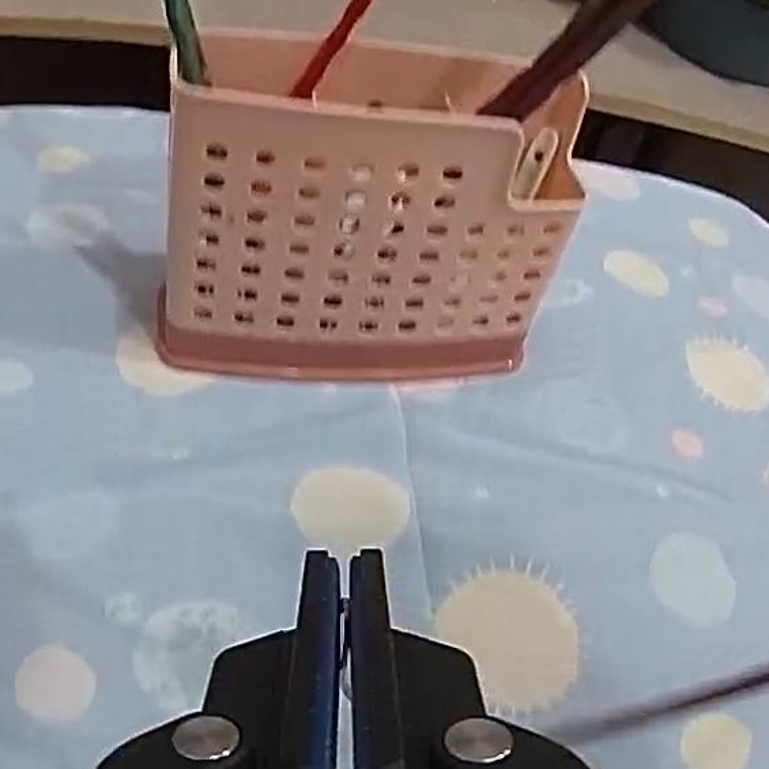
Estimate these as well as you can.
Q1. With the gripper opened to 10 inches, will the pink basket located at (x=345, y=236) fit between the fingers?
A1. yes

